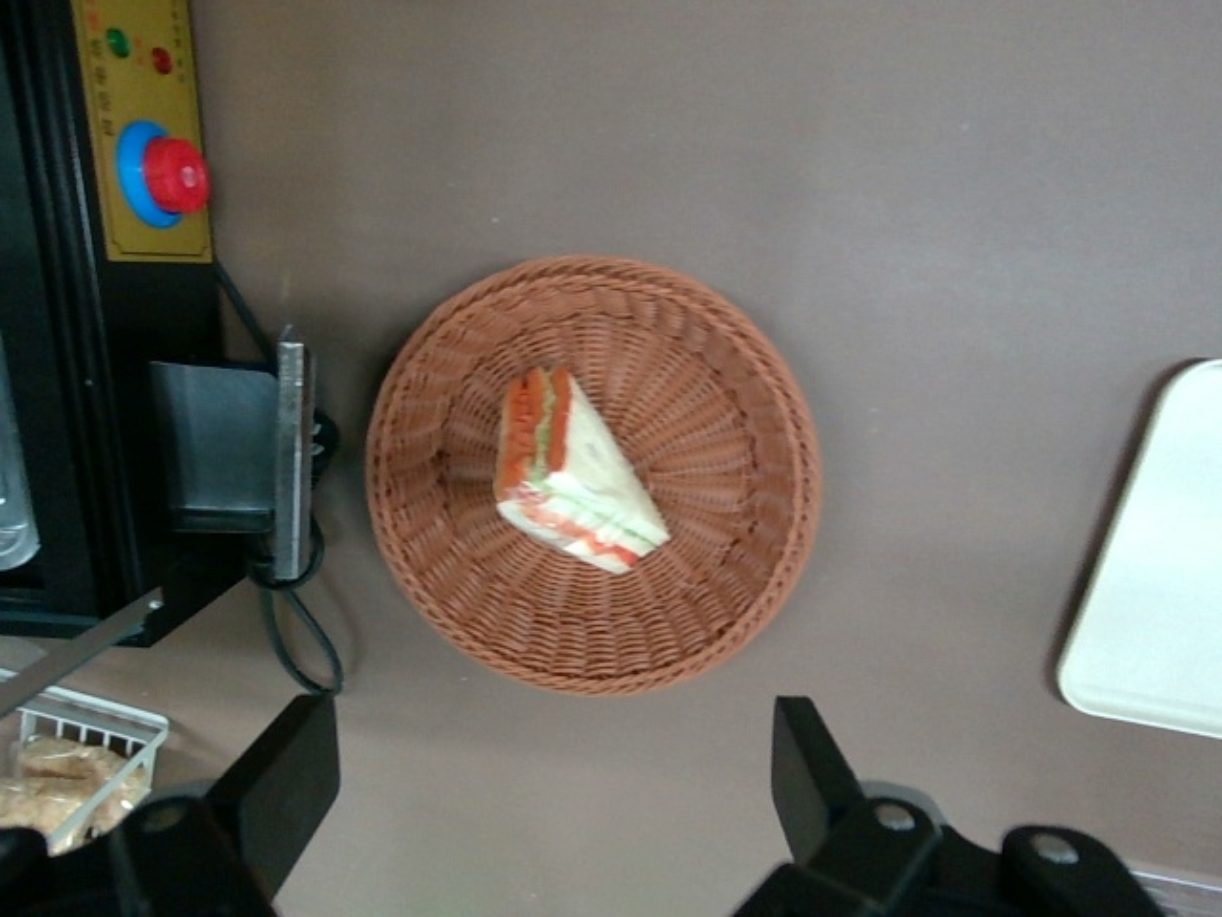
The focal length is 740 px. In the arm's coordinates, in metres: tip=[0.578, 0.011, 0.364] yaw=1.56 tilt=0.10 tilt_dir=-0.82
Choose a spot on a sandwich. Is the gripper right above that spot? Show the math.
Sandwich: pixel (575, 480)
Where the gripper would land: (632, 425)
Gap right in the picture: about -0.026 m
Gap up in the picture: about -0.010 m
Picture right, in the arm's axes = (cos(yaw), sin(yaw)) = (cos(1.56), sin(1.56)) = (0.011, 1.000)
Picture up, in the arm's axes = (-sin(yaw), cos(yaw)) = (-1.000, 0.011)
Move = gap right * picture right + gap up * picture up = -0.026 * (0.011, 1.000) + (-0.010) * (-1.000, 0.011) = (0.010, -0.026) m
Goal = tip + move = (0.578, 0.011) + (0.010, -0.026) = (0.588, -0.015) m
Distance to move = sqrt(0.010^2 + (-0.026)^2) = 0.028 m
Lined up (within 0.02 m)? 0.028 >= 0.02, so no
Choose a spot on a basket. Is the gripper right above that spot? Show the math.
Basket: pixel (766, 572)
Where the gripper would land: (632, 425)
Gap right in the picture: about 0.089 m
Gap up in the picture: about -0.094 m
Picture right, in the arm's axes = (cos(yaw), sin(yaw)) = (cos(1.56), sin(1.56)) = (0.011, 1.000)
Picture up, in the arm's axes = (-sin(yaw), cos(yaw)) = (-1.000, 0.011)
Move = gap right * picture right + gap up * picture up = 0.089 * (0.011, 1.000) + (-0.094) * (-1.000, 0.011) = (0.095, 0.088) m
Goal = tip + move = (0.578, 0.011) + (0.095, 0.088) = (0.673, 0.099) m
Distance to move = sqrt(0.095^2 + 0.088^2) = 0.129 m
Lined up (within 0.02 m)? 0.129 >= 0.02, so no
